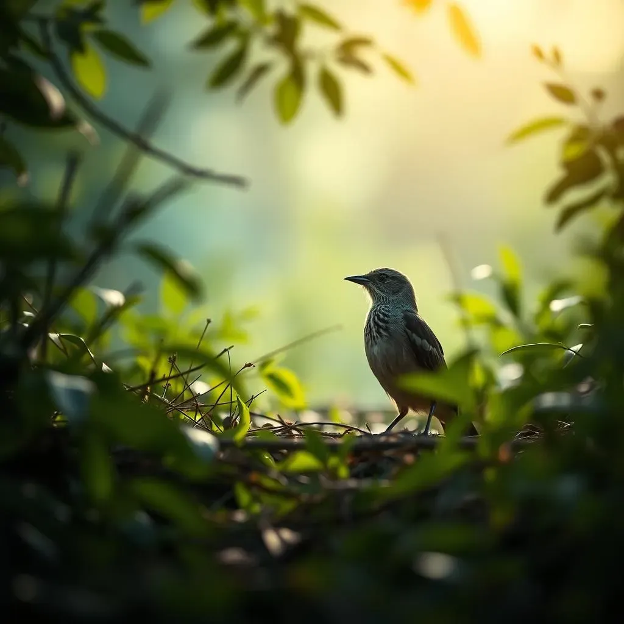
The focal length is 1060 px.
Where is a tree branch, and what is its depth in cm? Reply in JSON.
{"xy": [123, 130], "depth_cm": 89.2}
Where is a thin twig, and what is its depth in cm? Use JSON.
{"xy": [61, 217], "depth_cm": 74.1}
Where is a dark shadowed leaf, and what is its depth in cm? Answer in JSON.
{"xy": [169, 503], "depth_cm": 72.7}
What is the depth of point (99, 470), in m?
0.717
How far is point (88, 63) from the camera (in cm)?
103.9
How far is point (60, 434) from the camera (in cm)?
82.4
